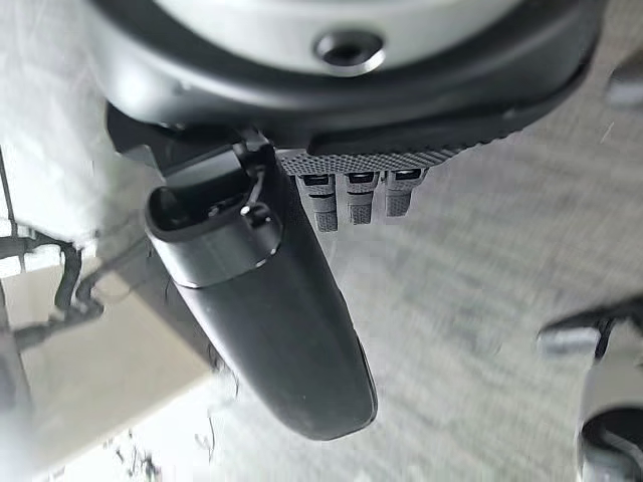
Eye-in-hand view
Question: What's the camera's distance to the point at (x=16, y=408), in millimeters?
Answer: Measured from the camera, the point at (x=16, y=408) is 813 mm away.

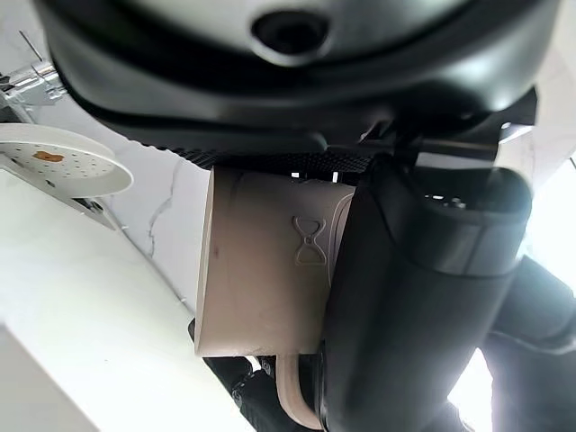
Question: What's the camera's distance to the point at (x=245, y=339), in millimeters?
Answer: Measured from the camera, the point at (x=245, y=339) is 86 mm away.

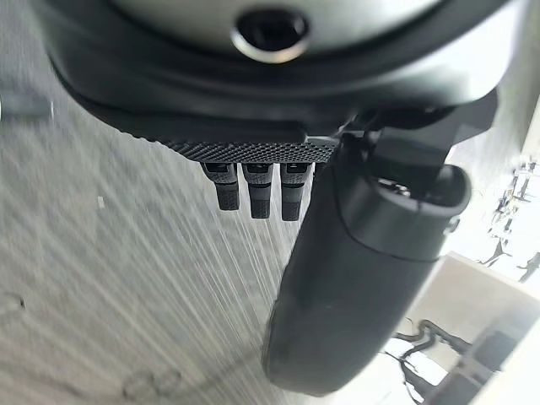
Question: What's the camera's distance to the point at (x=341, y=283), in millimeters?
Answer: Measured from the camera, the point at (x=341, y=283) is 67 mm away.

